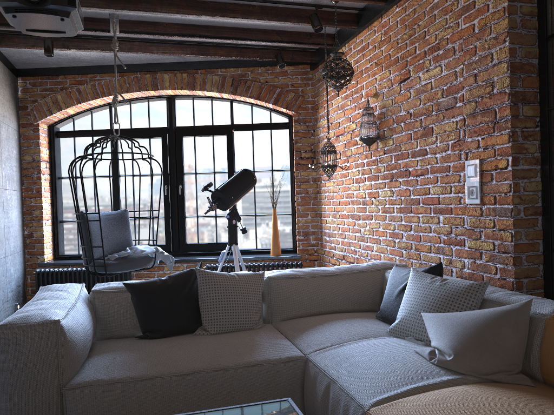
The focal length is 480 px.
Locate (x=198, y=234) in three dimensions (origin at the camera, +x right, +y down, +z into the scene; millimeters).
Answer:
(-936, 281, 5702)

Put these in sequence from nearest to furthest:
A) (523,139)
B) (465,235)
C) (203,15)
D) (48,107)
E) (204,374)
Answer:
(204,374)
(523,139)
(465,235)
(203,15)
(48,107)

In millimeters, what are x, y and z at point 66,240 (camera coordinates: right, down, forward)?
(-17679, 2485, 40250)

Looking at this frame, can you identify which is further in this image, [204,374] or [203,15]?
[203,15]

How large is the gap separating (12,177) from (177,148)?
1.77m

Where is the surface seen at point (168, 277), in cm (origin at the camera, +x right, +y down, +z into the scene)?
(-63, 39, 278)

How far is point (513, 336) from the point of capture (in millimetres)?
1934

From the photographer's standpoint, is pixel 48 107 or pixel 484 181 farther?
pixel 48 107

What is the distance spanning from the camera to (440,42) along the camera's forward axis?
3.09m

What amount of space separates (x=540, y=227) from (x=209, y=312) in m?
1.86

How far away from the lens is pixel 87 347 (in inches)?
90.8

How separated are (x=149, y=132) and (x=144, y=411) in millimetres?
4104

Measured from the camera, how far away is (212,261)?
5368 millimetres

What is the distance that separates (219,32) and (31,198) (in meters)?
2.96

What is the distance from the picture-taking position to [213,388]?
7.26 feet

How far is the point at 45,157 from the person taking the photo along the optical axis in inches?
219

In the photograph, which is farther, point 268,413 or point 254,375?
point 254,375

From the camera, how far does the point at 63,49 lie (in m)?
4.45

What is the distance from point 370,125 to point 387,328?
1826 millimetres

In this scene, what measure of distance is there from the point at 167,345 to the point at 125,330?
419mm

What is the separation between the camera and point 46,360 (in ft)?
6.65

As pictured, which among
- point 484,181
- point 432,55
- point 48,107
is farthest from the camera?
point 48,107

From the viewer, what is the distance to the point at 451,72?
9.82 feet
